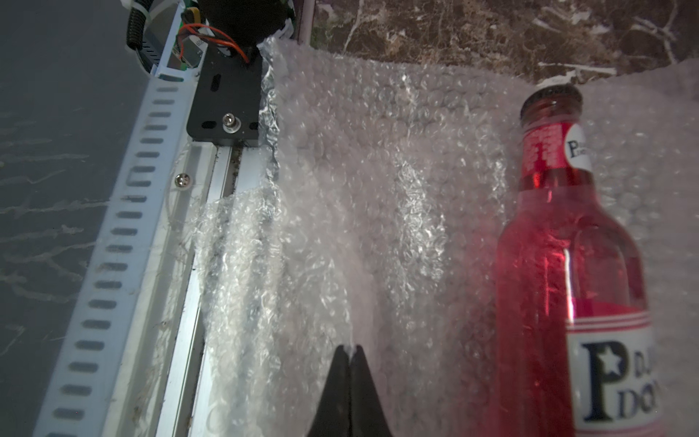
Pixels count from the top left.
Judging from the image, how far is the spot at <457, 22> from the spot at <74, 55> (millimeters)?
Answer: Roughly 329 millimeters.
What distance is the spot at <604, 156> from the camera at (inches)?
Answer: I'd estimate 6.4 inches.
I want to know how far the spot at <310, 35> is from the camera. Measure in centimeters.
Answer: Looks like 20.9 centimeters.
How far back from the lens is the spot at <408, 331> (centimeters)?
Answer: 13.9 centimeters, roughly.
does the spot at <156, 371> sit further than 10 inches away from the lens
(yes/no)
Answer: No
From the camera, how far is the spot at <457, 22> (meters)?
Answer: 0.205 meters or so.
